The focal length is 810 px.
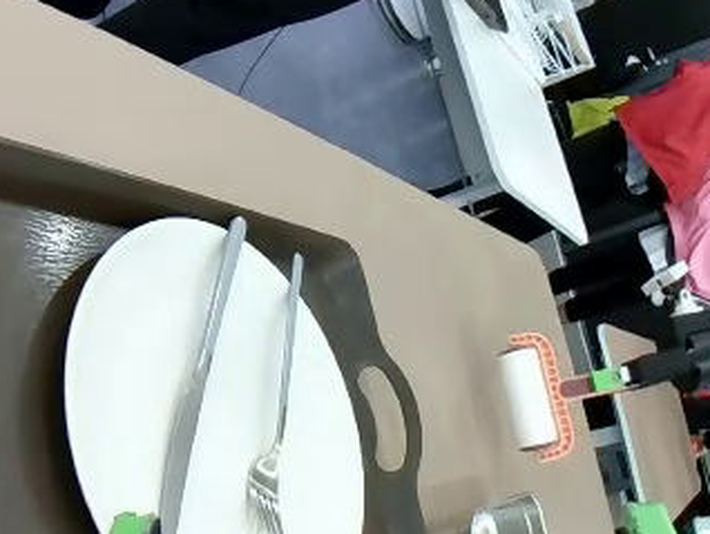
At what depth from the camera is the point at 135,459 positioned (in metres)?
0.391

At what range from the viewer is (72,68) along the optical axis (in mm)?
467

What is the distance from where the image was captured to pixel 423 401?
2.413ft

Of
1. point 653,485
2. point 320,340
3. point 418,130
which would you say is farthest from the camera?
point 418,130

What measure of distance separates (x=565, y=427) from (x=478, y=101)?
2.159 feet

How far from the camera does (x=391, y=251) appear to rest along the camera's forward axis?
78.0 centimetres

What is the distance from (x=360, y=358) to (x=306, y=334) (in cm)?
8.7

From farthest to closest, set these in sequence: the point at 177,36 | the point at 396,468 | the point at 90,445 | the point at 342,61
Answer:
the point at 342,61
the point at 177,36
the point at 396,468
the point at 90,445

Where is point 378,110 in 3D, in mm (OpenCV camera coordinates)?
(87, -593, 3038)

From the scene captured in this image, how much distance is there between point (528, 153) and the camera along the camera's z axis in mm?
1468

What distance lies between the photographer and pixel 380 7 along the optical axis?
3439 mm

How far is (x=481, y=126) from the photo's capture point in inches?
51.02

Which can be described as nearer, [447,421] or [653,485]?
[447,421]

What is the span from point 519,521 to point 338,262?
0.314 meters

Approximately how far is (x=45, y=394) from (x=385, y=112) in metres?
2.803

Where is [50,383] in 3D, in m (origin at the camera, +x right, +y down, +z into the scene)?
(-0.150, 0.056, 0.377)

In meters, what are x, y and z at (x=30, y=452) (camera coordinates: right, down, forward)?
(-0.153, 0.085, 0.352)

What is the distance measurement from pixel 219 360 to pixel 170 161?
0.142 m

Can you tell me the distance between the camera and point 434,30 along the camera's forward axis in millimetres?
1351

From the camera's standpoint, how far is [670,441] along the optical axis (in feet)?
8.246

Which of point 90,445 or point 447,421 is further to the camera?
point 447,421

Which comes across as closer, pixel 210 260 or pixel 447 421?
pixel 210 260

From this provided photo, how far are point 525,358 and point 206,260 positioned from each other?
0.437m
